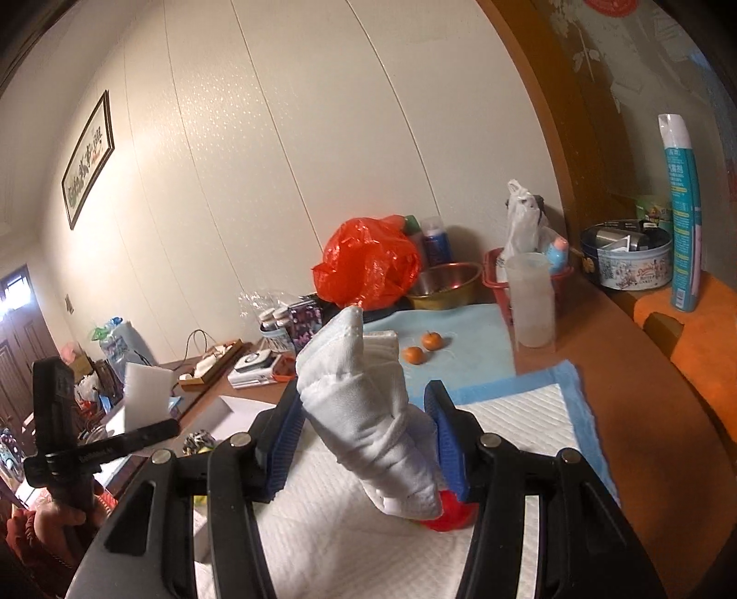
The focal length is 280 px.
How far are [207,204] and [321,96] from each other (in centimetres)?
59.5

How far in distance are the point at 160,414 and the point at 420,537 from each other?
28.1 centimetres

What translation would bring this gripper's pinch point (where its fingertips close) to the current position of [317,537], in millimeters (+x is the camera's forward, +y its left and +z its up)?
(113, 56, -220)

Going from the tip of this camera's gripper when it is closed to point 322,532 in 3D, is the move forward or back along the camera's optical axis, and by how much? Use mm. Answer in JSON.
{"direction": "forward", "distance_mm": 120}

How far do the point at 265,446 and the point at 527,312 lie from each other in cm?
41.8

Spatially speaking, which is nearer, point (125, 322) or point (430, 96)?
point (430, 96)

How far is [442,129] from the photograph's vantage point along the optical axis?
0.661 metres

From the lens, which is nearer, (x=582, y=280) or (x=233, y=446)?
(x=233, y=446)

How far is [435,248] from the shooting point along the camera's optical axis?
28.53 inches

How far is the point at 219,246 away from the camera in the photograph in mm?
996

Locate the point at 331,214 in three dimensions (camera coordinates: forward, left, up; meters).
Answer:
(0.849, 0.108, 0.304)

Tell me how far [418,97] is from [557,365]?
758 millimetres

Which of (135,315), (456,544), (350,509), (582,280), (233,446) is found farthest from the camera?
(135,315)

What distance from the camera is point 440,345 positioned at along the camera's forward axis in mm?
524

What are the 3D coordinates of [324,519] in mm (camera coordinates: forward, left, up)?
(266, 48, -245)

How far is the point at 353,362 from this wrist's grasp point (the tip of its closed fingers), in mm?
39

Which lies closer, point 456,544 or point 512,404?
point 456,544

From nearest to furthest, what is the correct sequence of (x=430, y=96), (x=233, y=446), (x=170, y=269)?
(x=233, y=446)
(x=430, y=96)
(x=170, y=269)

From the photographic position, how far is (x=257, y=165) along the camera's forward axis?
824 millimetres

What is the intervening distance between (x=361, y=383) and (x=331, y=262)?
1.955ft

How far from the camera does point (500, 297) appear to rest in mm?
477

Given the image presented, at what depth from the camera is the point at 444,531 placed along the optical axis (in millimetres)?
195

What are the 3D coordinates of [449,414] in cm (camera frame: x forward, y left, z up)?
(9.3, -2.9, -3.7)

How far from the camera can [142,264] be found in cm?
116.0

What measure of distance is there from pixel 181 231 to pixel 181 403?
0.715 m

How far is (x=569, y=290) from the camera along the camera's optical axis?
508 mm

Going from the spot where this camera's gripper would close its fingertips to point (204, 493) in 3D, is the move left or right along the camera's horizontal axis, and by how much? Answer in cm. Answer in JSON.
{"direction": "left", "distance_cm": 4.9}
